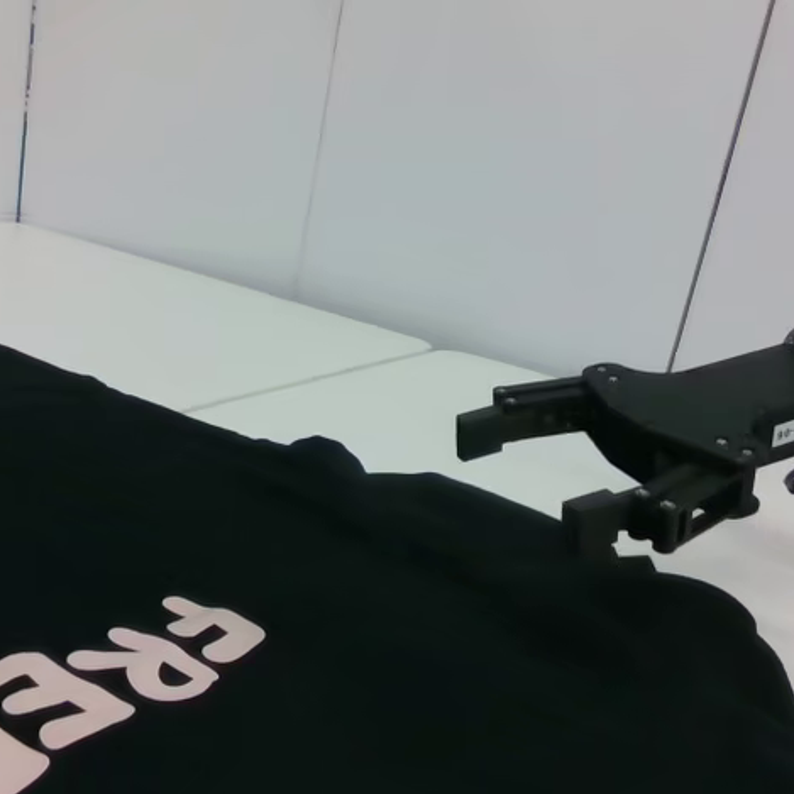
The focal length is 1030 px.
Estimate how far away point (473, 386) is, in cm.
80.4
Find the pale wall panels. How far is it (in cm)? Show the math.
Pixel: (490, 153)
Edges: (328, 136), (711, 194)
Size in pixels = sqrt((711 - 328)^2 + (194 - 136)^2) = 387 px
Physical size: about 33.3 cm
Distance = focal length * physical size / size in pixels = 1030 * 33.3 / 387 = 88.6 cm
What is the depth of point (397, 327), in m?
0.950
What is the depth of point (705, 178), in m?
0.788
